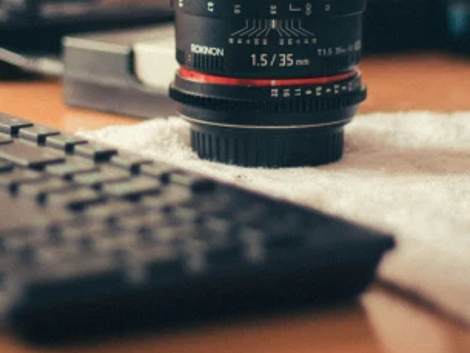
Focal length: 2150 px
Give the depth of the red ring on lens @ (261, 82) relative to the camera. About 80.1 cm.
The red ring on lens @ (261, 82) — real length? around 6.8 cm
